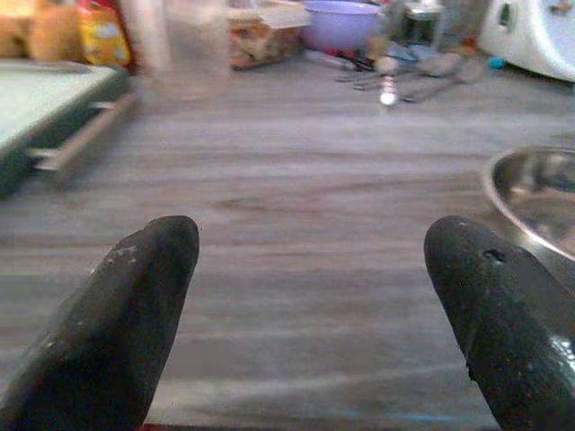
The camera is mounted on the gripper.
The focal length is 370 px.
Depth of the spot at pixel (530, 285) from the viewer in mm? 65
Compared with the spot at pixel (129, 202), is the spot at pixel (350, 160) closer to the camera? no
Tell me if the spot at pixel (248, 281) is beyond 90 mm from the camera. yes
Please determine how far apart the spot at pixel (538, 29) and the spot at pixel (360, 319) are. Measure in mm. 469
